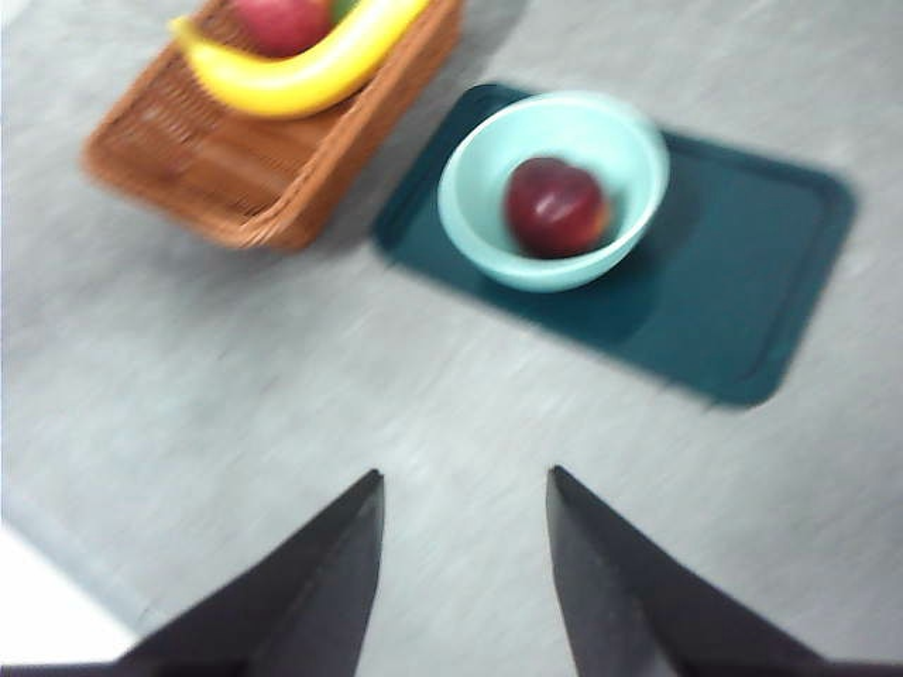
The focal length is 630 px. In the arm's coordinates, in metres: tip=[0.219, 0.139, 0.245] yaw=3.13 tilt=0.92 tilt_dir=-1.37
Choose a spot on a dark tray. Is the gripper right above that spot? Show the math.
Dark tray: pixel (732, 296)
Going straight down, the gripper lands at: (580, 616)
Offset right in the image ~ 0.099 m
Offset up in the image ~ 0.163 m
Image right, in the arm's axes = (cos(yaw), sin(yaw)) = (cos(3.13), sin(3.13)) = (-1.000, 0.012)
Image up, in the arm's axes = (-sin(yaw), cos(yaw)) = (-0.012, -1.000)
Move = offset right * image right + offset up * image up = 0.099 * (-1.000, 0.012) + 0.163 * (-0.012, -1.000) = (-0.101, -0.162) m
New position = tip + move = (0.219, 0.139) + (-0.101, -0.162) = (0.118, -0.023) m
Length of the move = sqrt((-0.101)**2 + (-0.162)**2) = 0.191 m
Lined up (within 0.02 m)? 0.191 >= 0.02, so no
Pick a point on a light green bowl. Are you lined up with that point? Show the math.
Light green bowl: pixel (481, 184)
Going straight down, the gripper lands at: (580, 616)
Offset right in the image ~ -0.035 m
Offset up in the image ~ 0.240 m
Image right, in the arm's axes = (cos(yaw), sin(yaw)) = (cos(3.13), sin(3.13)) = (-1.000, 0.012)
Image up, in the arm's axes = (-sin(yaw), cos(yaw)) = (-0.012, -1.000)
Move = offset right * image right + offset up * image up = -0.035 * (-1.000, 0.012) + 0.240 * (-0.012, -1.000) = (0.032, -0.240) m
New position = tip + move = (0.219, 0.139) + (0.032, -0.240) = (0.251, -0.101) m
Length of the move = sqrt(0.032**2 + (-0.240)**2) = 0.242 m
Lined up (within 0.02 m)? 0.242 >= 0.02, so no
